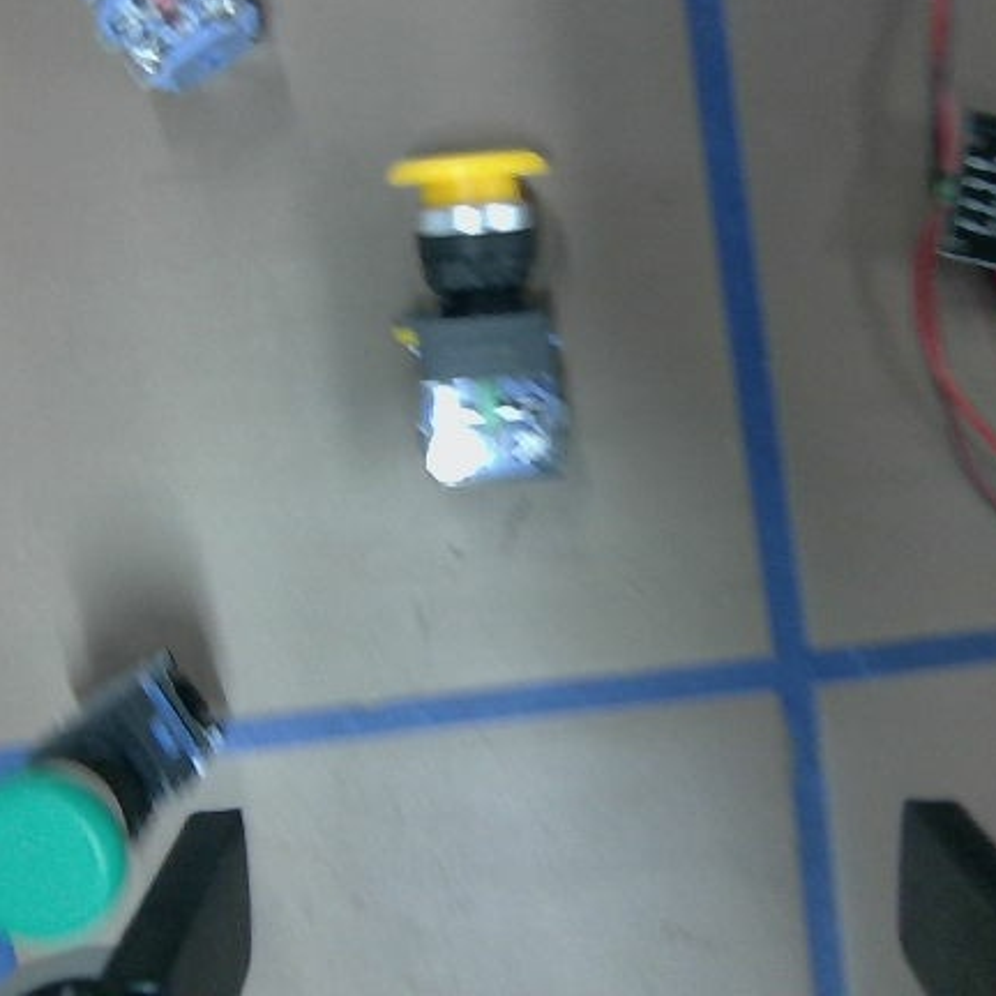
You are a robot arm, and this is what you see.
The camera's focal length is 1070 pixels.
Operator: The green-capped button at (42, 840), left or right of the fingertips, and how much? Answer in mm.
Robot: 107mm left
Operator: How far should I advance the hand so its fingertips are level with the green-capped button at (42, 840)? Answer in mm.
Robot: ~64mm
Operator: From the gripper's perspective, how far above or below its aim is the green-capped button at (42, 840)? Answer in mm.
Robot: 34mm down
